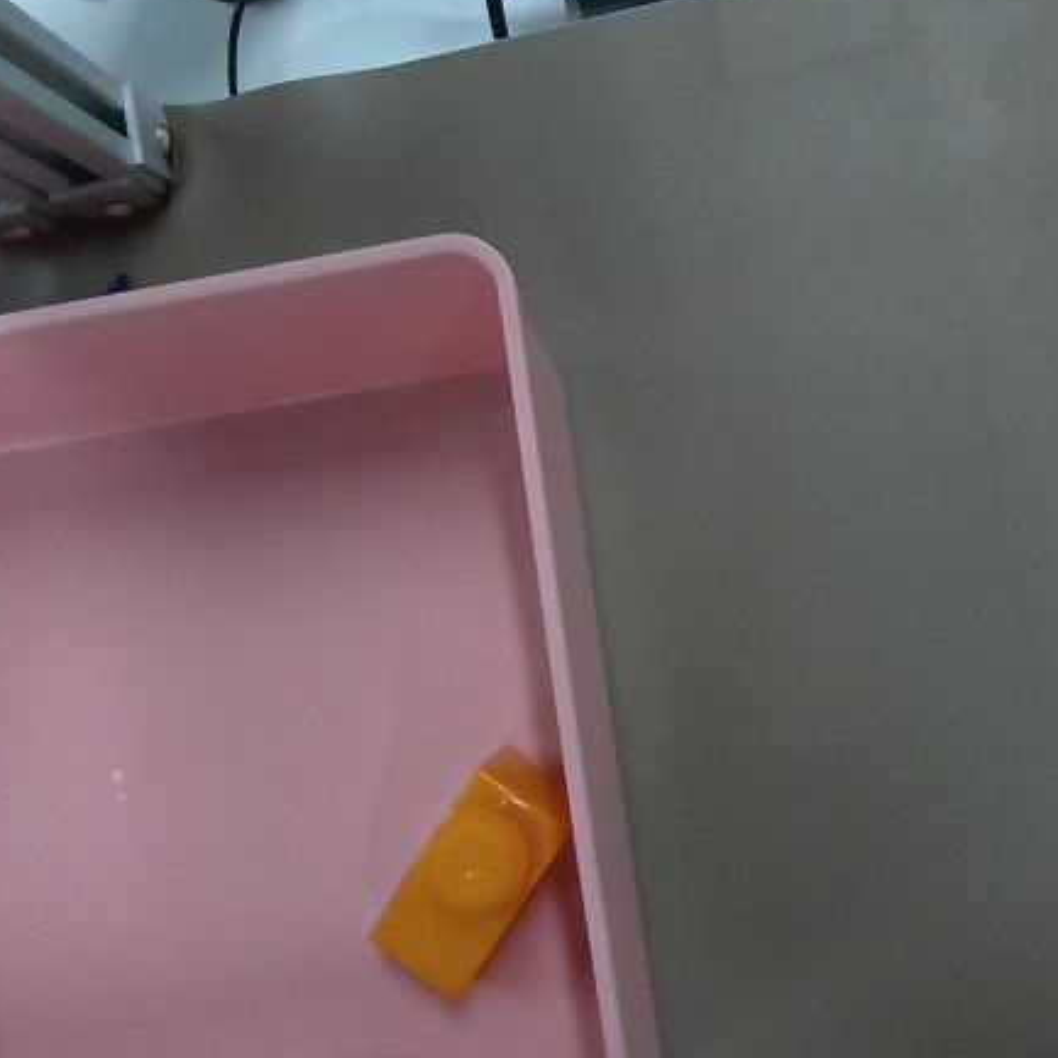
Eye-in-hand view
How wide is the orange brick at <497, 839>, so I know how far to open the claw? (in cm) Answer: about 2.8 cm
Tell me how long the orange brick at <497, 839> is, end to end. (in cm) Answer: about 6.4 cm
